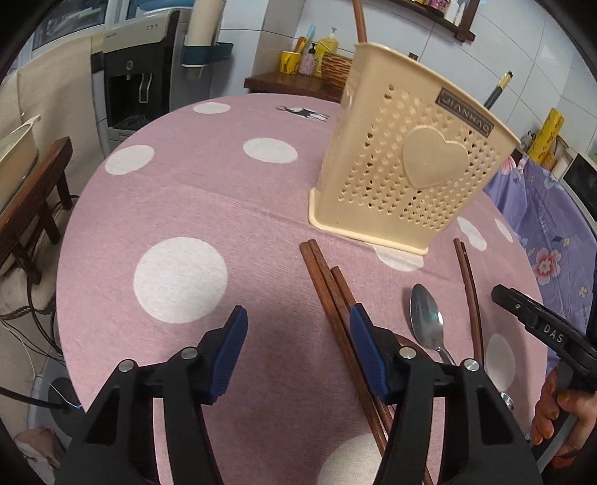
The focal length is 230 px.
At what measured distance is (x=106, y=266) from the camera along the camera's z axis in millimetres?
129

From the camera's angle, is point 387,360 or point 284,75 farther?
point 284,75

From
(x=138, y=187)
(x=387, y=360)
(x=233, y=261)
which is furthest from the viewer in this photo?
(x=138, y=187)

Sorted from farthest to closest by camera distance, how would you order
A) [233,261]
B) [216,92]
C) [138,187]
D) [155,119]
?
[216,92] > [155,119] > [138,187] > [233,261]

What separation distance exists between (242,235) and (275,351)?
0.305ft

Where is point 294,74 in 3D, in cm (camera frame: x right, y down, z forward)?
(-2.1, -76.2, 77.4)

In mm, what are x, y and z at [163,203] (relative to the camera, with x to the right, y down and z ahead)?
(-122, -42, 179)

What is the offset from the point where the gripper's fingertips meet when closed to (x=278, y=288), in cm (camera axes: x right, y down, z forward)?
(-1.4, -0.8, 2.6)

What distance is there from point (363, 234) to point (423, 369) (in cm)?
15.4

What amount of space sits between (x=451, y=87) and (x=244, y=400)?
0.223 metres

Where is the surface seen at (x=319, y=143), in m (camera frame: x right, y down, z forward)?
(0.032, -0.162, 0.319)

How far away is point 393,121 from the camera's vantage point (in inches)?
4.66

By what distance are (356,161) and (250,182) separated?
0.377 ft

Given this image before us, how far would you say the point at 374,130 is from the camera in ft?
0.413

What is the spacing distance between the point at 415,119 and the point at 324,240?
12.1 cm

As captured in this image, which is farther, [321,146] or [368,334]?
[321,146]

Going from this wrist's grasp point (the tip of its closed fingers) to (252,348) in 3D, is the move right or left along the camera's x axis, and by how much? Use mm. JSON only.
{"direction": "left", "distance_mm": 28}

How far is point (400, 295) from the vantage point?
177 millimetres

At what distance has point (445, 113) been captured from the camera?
0.342 ft

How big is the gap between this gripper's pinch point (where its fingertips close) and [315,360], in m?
0.035

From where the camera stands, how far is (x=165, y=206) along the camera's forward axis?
17.7cm

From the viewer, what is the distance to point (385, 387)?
0.204 feet

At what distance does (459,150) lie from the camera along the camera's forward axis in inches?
4.79

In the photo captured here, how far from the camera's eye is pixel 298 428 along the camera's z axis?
0.102m

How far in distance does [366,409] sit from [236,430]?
80 mm

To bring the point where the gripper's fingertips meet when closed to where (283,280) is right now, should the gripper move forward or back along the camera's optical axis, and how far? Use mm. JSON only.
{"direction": "forward", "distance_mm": 31}

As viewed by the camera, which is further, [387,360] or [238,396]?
[238,396]
